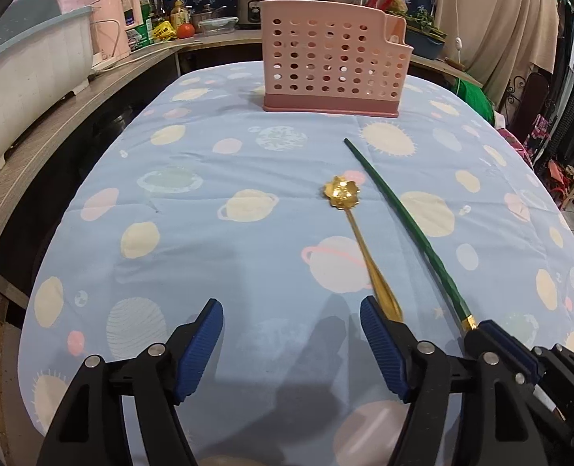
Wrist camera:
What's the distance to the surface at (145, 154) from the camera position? Roughly 22.9 centimetres.
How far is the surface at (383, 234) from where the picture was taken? About 16.7 centimetres.
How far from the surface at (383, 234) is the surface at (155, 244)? ~16.6 centimetres
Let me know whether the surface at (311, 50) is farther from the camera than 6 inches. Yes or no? yes
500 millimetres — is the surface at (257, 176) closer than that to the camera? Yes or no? yes
